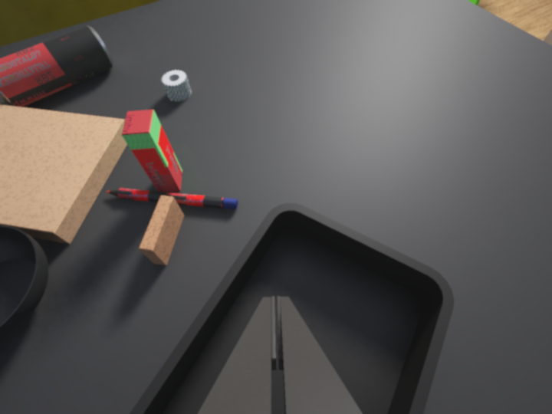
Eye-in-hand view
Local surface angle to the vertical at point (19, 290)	90 degrees
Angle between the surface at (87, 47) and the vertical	38 degrees
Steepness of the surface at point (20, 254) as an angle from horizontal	39 degrees
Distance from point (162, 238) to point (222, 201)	7 centimetres
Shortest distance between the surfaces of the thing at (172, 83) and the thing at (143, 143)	11 centimetres
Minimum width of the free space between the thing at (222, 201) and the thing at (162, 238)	1 centimetre
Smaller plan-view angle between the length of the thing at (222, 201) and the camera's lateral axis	7 degrees
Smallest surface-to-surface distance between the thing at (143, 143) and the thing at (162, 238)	3 centimetres
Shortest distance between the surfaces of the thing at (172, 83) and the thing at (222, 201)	14 centimetres
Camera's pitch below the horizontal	59 degrees
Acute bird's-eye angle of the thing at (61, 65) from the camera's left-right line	40 degrees
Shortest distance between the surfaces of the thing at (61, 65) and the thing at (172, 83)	9 centimetres
